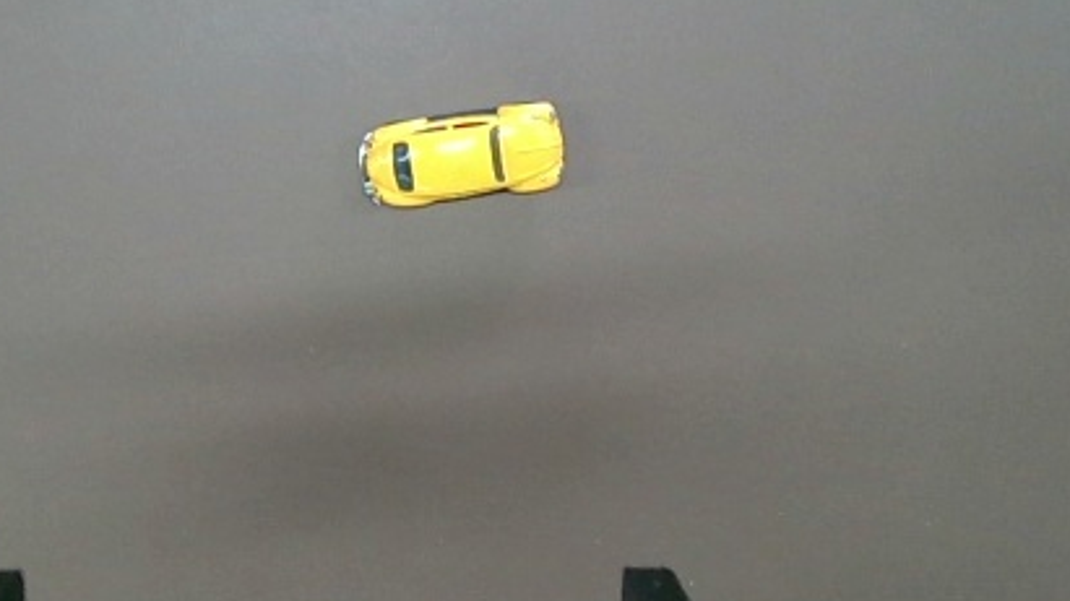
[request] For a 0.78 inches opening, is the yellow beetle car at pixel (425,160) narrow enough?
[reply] no
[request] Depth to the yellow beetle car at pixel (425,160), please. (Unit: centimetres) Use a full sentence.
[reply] In camera coordinates, the yellow beetle car at pixel (425,160) has a depth of 53.1 centimetres.
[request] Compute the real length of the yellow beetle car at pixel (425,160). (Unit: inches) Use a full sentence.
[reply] The object referred to as the yellow beetle car at pixel (425,160) is roughly 4.3 inches long.
